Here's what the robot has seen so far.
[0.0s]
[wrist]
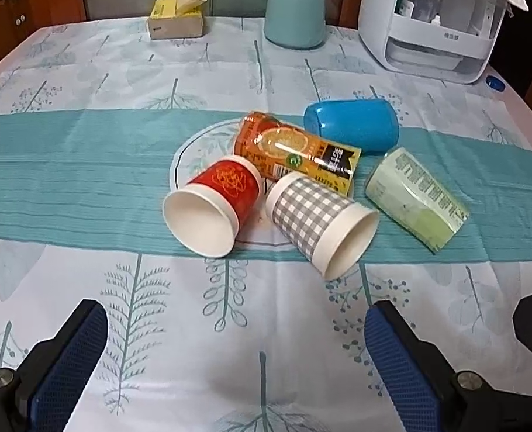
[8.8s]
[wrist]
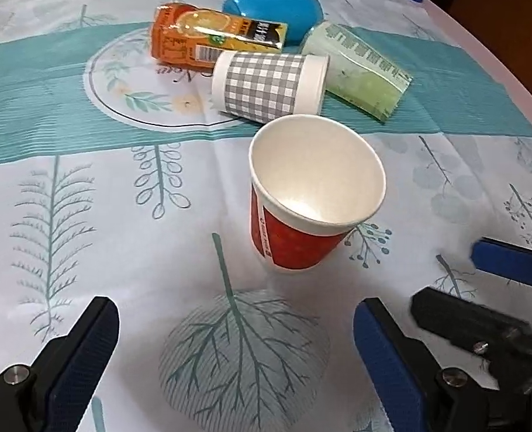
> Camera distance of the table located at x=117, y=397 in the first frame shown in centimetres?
23
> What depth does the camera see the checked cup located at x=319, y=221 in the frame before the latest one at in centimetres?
29
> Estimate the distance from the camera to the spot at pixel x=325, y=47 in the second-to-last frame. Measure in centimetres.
63
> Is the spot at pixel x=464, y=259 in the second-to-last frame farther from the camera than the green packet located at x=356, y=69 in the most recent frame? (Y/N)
Y
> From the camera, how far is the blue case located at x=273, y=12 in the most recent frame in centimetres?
34
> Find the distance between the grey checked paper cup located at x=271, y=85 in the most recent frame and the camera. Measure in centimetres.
25
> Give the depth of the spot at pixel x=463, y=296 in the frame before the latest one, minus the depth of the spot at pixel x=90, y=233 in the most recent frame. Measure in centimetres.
11
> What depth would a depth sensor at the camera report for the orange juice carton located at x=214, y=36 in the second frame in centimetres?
29
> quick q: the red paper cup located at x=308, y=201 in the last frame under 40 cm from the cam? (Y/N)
Y
